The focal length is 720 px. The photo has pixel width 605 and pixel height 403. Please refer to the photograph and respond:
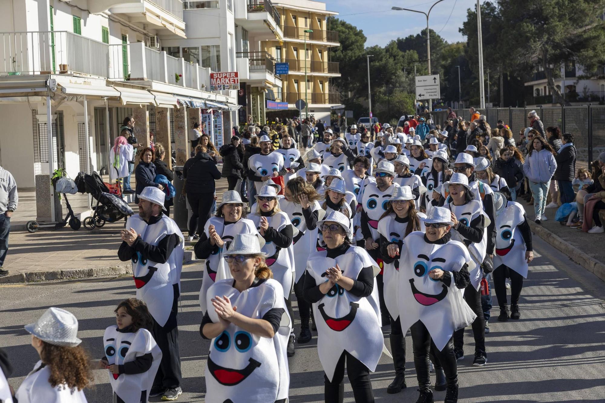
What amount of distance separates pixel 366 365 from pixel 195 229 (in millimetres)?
9050

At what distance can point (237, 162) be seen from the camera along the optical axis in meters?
16.0

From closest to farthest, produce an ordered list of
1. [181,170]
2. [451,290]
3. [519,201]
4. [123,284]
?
[451,290] → [123,284] → [181,170] → [519,201]

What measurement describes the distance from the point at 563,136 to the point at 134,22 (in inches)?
789

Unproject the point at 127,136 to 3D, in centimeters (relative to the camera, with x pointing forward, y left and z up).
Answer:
(1805, 436, 162)

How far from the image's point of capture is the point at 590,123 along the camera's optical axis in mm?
18656

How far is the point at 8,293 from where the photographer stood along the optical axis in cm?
1072

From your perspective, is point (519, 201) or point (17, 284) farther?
point (519, 201)

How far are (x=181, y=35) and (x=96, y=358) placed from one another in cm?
2880

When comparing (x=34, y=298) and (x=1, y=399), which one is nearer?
(x=1, y=399)

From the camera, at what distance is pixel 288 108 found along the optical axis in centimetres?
7238

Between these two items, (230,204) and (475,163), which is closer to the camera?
(230,204)

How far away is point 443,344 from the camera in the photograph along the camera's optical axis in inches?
227

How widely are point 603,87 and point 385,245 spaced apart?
76.0 m

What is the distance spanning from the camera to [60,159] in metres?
23.4

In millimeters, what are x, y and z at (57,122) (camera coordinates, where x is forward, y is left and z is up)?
(23516, 7962, 2567)

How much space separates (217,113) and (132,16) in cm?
1050

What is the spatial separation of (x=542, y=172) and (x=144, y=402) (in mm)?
11673

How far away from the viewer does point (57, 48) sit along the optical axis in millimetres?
20156

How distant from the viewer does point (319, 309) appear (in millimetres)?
5418

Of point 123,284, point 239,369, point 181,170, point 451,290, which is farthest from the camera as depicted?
point 181,170

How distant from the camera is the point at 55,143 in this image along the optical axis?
65.0 ft

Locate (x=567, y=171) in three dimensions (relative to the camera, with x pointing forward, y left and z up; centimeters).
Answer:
(1565, -572, 64)
